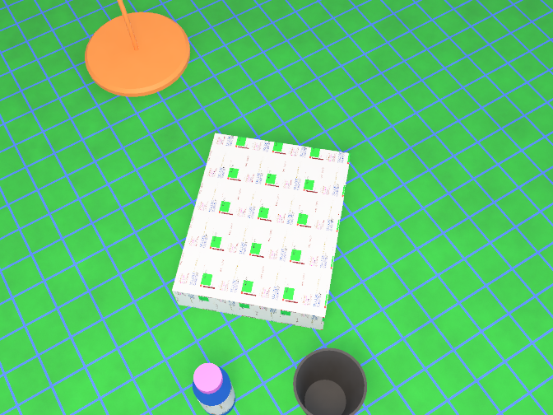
What distance separates the bottle seen at (213, 389) from the camera?
A: 67 cm
B: 46 cm
Answer: A
what's the real distance the bottle seen at (213, 389) to the cup seen at (329, 385)
A: 13 cm
B: 18 cm
C: 9 cm
D: 6 cm
Answer: B
Does the box seen at (264, 231) lie beyond 40 cm of the camera?
A: No
B: Yes
Answer: B
what is distance of the surface at (330, 403) to the camera
A: 22 cm
B: 12 cm
C: 77 cm
D: 41 cm
Answer: C
What distance separates the cup seen at (329, 385) from the camera?
A: 148 cm
B: 279 cm
C: 78 cm
Answer: C
